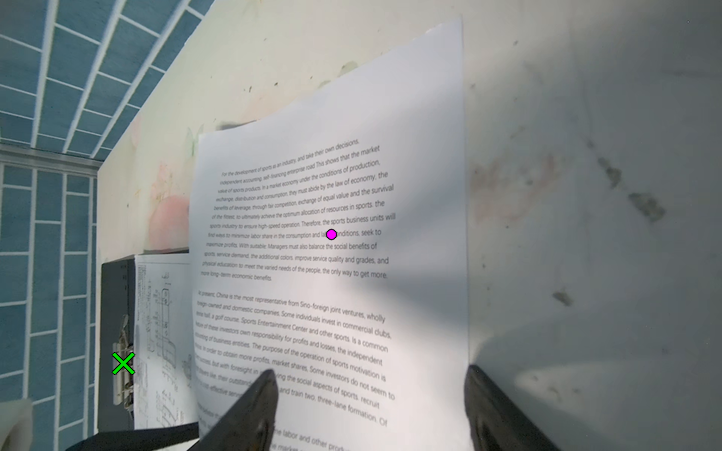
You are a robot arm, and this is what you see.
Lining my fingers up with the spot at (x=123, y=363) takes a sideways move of 32.6 cm to the left.
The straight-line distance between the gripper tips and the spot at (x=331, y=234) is 7.0 cm.
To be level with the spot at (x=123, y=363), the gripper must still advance 17.2 cm.
